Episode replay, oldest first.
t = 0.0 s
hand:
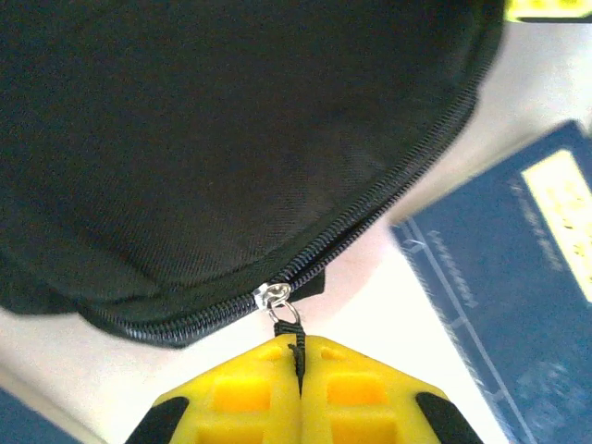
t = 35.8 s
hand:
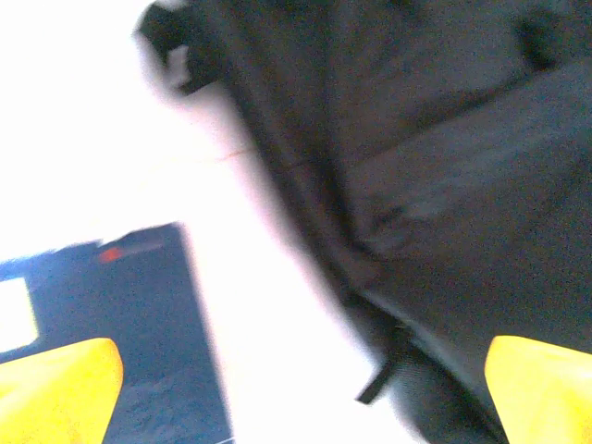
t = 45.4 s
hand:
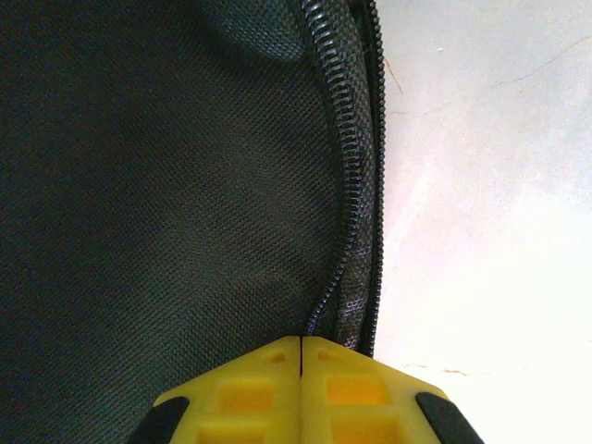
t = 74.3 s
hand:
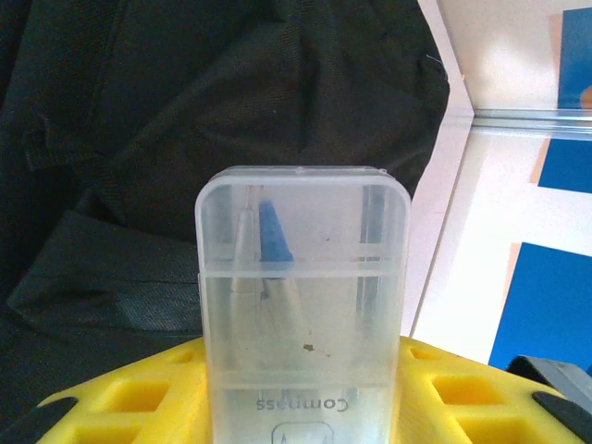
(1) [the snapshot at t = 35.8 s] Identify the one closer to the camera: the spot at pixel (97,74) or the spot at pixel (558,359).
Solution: The closer one is the spot at pixel (558,359).
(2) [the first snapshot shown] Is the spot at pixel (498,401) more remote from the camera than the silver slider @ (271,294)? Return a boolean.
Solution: true
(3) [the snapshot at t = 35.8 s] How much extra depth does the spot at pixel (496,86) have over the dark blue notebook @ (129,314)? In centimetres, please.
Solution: My estimate is 3.0 centimetres.
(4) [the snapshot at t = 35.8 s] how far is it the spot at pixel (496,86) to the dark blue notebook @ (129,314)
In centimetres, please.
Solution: About 24.4 centimetres apart.
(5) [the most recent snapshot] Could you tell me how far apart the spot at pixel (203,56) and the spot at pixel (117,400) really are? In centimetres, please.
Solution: 13.4 centimetres or so.
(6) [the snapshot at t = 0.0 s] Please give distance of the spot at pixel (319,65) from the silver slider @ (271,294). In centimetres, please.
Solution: They're about 12.2 centimetres apart.
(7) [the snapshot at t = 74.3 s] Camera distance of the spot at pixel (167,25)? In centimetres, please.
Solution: Maybe 14.2 centimetres.
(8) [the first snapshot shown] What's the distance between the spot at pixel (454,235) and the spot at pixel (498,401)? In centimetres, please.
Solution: About 10.2 centimetres apart.
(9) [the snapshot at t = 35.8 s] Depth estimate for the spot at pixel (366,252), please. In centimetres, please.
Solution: Close to 20.6 centimetres.
